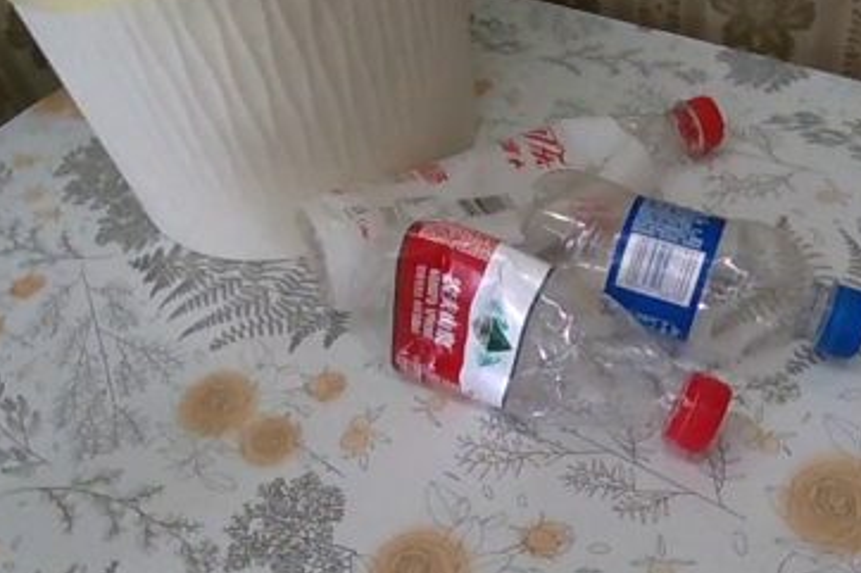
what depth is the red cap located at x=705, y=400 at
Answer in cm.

37.9 cm

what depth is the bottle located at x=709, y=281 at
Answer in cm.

39.8 cm

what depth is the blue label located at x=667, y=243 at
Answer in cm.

40.1 cm

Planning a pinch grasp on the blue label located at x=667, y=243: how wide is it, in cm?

4.0 cm

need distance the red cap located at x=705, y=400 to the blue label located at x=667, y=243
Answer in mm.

71 mm

